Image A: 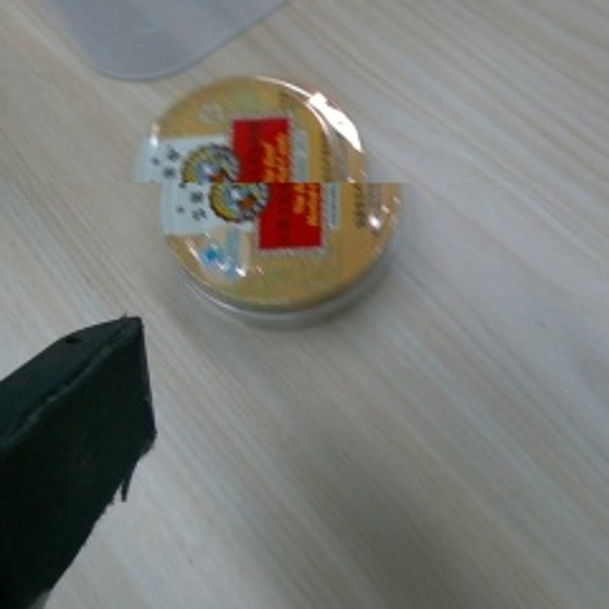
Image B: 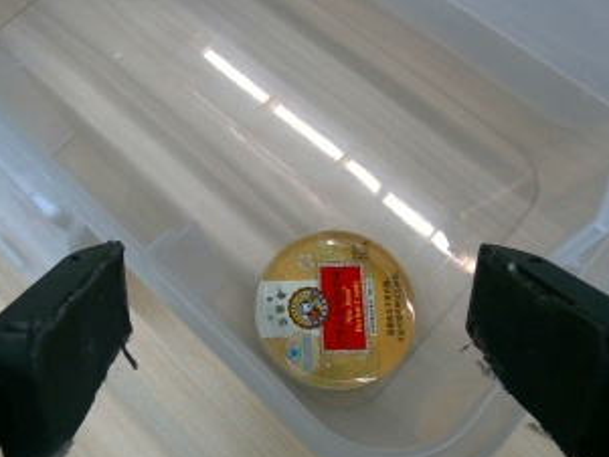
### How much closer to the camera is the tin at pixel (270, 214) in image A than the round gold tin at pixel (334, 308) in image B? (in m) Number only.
0.027

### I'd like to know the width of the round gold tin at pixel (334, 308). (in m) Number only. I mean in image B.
0.067

